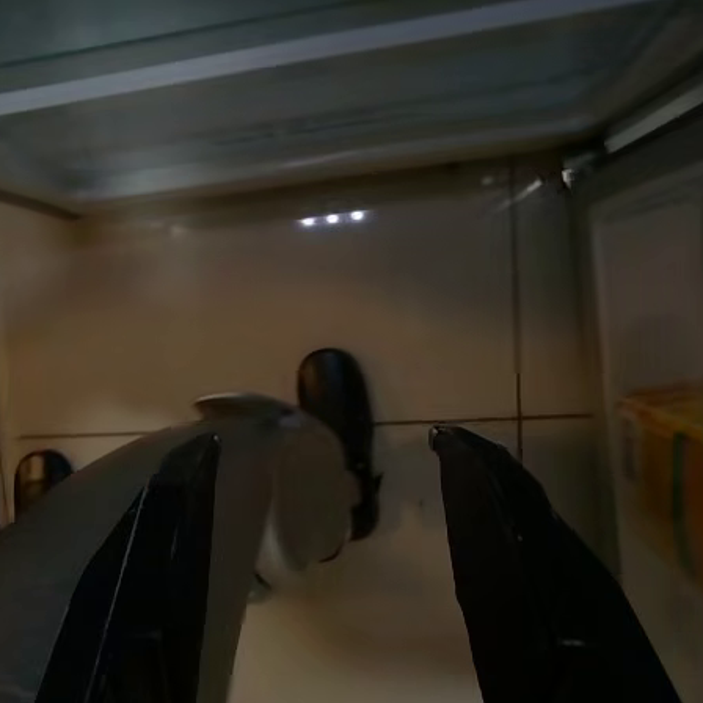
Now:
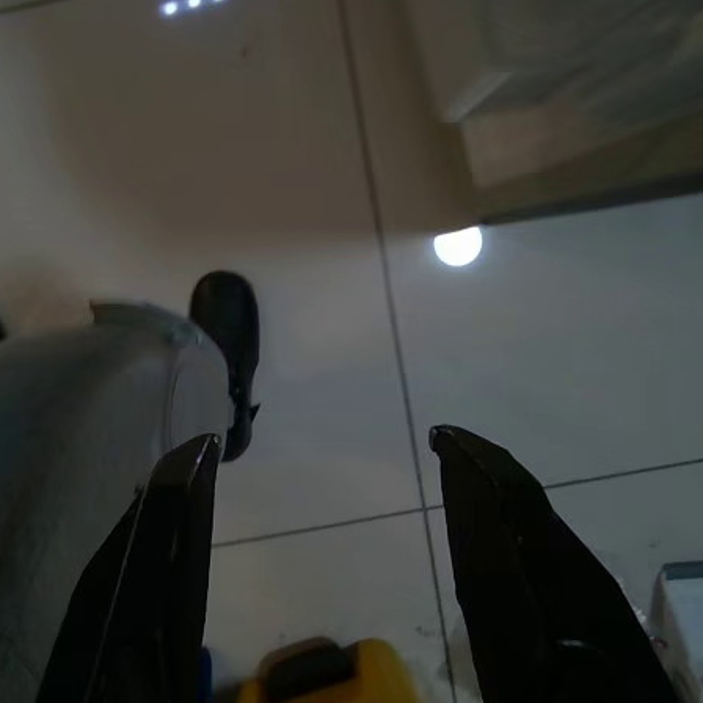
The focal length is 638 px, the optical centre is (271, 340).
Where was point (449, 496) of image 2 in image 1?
on the gripper
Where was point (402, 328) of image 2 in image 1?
hidden
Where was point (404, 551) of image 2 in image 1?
out of view
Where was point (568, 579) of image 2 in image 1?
on the gripper
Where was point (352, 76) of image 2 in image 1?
[518, 363]
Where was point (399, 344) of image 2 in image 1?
hidden
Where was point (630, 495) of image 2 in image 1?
out of view
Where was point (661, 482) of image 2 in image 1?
out of view
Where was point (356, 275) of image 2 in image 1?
hidden
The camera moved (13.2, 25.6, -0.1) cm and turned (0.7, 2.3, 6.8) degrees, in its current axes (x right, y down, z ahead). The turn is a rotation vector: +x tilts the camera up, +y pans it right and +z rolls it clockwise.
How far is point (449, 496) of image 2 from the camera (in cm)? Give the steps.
Same point in image 1: it moves with the camera, so can't triangulate
Depth by eye ≈ 10.6 cm
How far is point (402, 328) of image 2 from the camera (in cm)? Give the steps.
Same point in image 1: hidden, so can't triangulate
Depth by eye ≈ 64.5 cm
